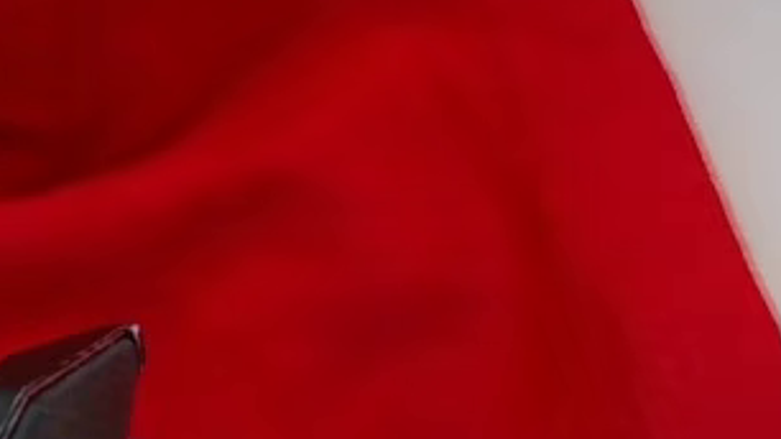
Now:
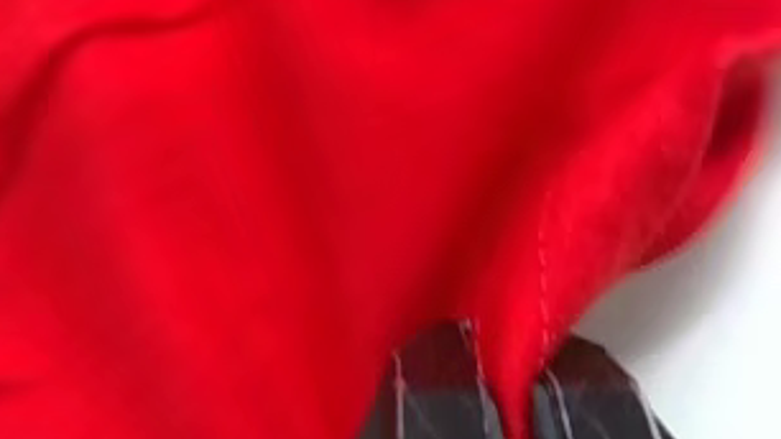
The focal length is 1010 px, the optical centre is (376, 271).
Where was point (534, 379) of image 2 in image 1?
on the gripper
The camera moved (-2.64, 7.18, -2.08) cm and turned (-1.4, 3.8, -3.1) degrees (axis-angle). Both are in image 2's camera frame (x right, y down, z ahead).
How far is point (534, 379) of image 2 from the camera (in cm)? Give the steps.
In image 1: it moves with the camera, so can't triangulate
Depth by eye: about 7.6 cm
